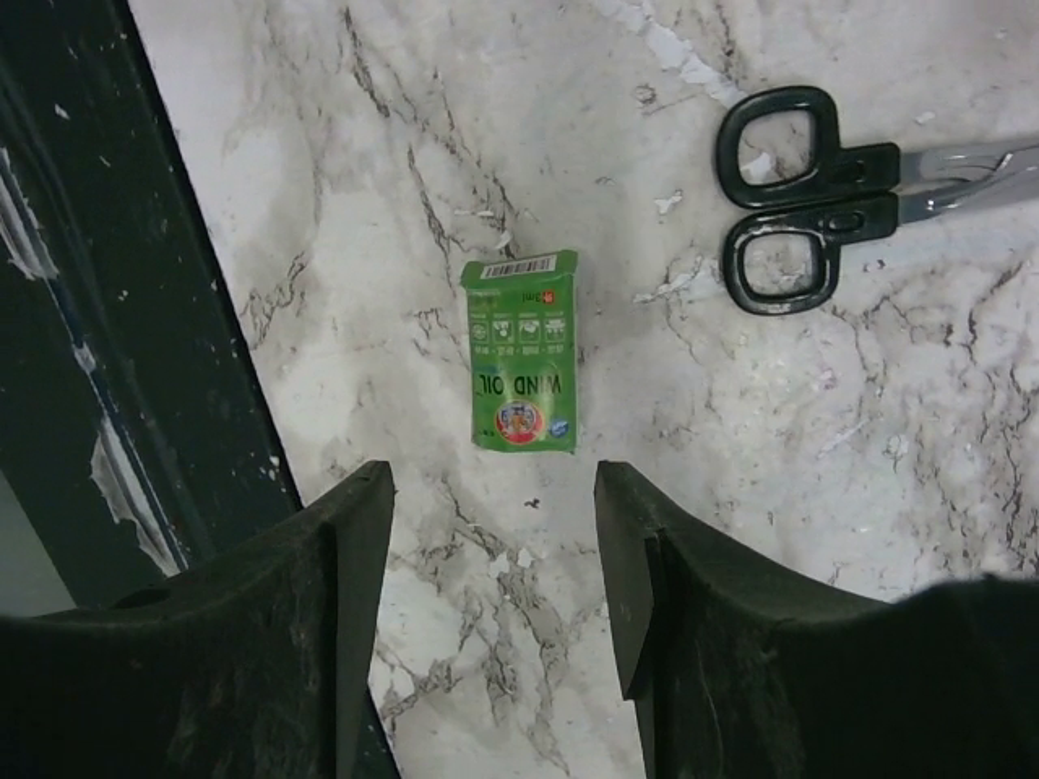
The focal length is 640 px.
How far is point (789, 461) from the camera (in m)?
0.213
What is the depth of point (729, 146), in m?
0.175
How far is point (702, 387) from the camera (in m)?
0.208
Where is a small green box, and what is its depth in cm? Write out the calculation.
Pixel: (521, 299)
Edges: (519, 260), (519, 450)
Span in the image = 450 − 260 = 190 px
True span ≈ 5.8 cm
Distance from the camera = focal length × true span ÷ span in the image = 640 × 5.8 ÷ 190 = 19.5 cm
